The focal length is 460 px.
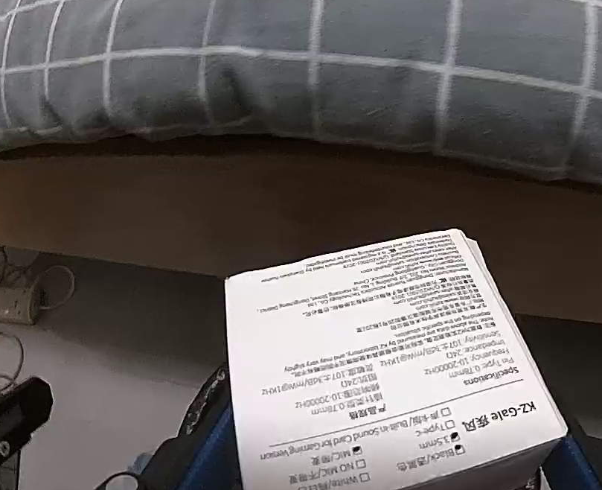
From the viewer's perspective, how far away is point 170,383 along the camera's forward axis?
624 mm

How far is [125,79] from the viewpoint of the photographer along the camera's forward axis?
0.18 m

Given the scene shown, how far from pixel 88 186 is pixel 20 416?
208mm

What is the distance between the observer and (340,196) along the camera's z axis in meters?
0.25

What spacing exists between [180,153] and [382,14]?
0.14m

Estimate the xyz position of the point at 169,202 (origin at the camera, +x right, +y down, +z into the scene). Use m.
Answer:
(-0.089, -0.029, 0.300)

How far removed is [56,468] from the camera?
600mm

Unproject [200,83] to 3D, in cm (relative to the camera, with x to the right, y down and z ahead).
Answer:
(-4.2, -6.4, 17.5)

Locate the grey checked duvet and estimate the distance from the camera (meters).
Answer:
[384,41], 0.150 meters

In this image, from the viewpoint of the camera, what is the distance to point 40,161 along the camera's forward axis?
0.29 metres

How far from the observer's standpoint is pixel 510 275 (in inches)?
10.93

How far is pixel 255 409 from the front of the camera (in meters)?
0.10

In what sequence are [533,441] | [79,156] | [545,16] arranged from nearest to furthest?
[533,441] → [545,16] → [79,156]

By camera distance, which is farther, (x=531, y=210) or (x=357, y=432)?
(x=531, y=210)

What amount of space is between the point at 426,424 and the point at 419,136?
0.375 ft

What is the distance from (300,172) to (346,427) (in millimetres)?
168

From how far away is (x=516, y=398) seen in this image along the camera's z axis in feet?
0.28

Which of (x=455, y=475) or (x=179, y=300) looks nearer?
(x=455, y=475)
